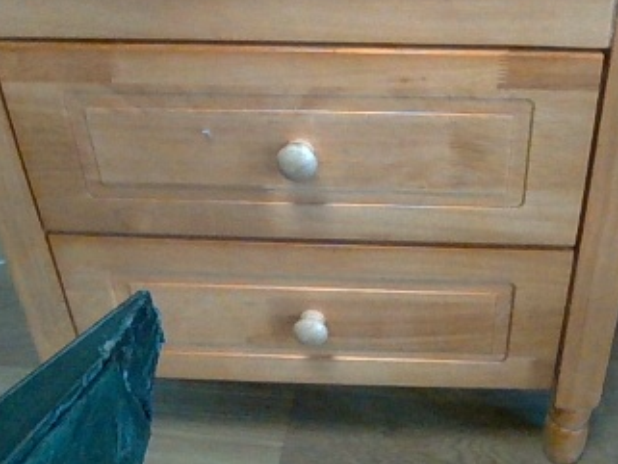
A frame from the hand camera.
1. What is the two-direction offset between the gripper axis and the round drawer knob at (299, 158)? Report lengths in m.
0.072 to the left, then 0.192 down
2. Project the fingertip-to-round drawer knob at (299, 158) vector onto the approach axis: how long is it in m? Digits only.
0.350
